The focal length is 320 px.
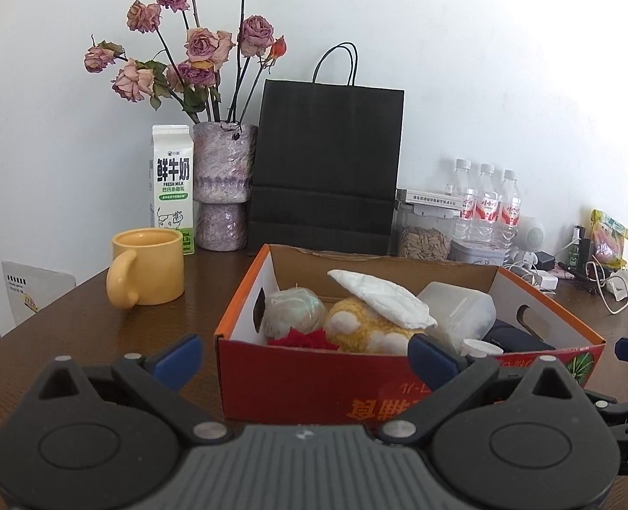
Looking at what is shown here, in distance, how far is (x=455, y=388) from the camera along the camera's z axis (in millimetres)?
73

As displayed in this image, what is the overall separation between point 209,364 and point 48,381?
0.706 ft

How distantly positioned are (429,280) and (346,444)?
381 millimetres

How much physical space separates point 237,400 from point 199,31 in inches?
19.61

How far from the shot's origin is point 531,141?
0.607m

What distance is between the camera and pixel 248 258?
56.4 centimetres

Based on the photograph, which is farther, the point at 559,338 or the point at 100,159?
the point at 100,159

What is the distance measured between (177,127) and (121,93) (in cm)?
12.5

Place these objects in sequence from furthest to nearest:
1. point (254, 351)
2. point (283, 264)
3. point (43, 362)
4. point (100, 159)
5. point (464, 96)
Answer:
point (100, 159) → point (464, 96) → point (283, 264) → point (43, 362) → point (254, 351)

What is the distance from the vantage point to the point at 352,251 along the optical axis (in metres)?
0.574

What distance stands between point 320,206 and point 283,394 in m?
0.408

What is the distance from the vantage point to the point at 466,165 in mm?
601

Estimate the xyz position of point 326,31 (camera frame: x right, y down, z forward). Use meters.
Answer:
(0.029, -0.473, 0.564)

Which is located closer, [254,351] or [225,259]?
[254,351]

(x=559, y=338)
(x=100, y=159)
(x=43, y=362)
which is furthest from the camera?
(x=100, y=159)

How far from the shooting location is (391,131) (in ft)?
1.686

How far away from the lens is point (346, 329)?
0.861ft

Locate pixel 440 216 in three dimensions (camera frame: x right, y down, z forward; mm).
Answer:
(223, -67, 535)

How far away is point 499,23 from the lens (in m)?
0.527

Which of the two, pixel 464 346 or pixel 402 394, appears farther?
pixel 464 346

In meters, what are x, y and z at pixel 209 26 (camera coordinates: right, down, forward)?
(-0.228, -0.511, 0.559)

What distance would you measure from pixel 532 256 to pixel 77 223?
1.150 m

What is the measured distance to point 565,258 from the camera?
0.659m
